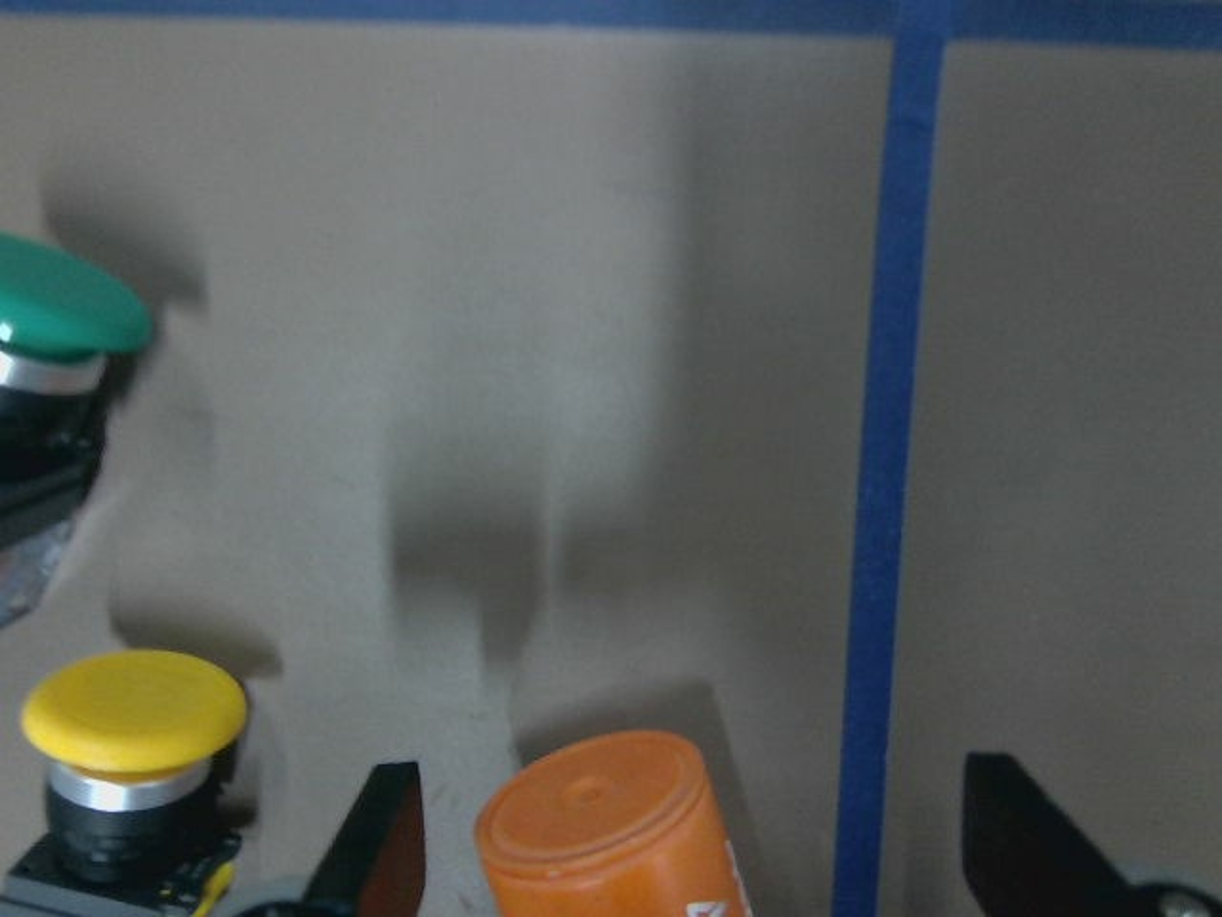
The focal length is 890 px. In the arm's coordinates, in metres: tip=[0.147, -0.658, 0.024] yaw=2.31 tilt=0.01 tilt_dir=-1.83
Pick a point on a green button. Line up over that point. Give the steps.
Green button: pixel (65, 310)
Where the gripper would land: (684, 779)
Gap right in the image ≈ -0.109 m
Gap up in the image ≈ 0.087 m
Image right, in the arm's axes = (cos(yaw), sin(yaw)) = (cos(2.31), sin(2.31)) = (-0.674, 0.739)
Image up, in the arm's axes = (-sin(yaw), cos(yaw)) = (-0.739, -0.674)
Move = gap right × image right + gap up × image up = -0.109 × (-0.674, 0.739) + 0.087 × (-0.739, -0.674) = (0.009, -0.139) m
New position = tip + move = (0.147, -0.658) + (0.009, -0.139) = (0.156, -0.797) m
Length of the move = √(0.009² + (-0.139)²) = 0.139 m
Lined up already (within 0.02 m)? 0.139 ≥ 0.02, so no
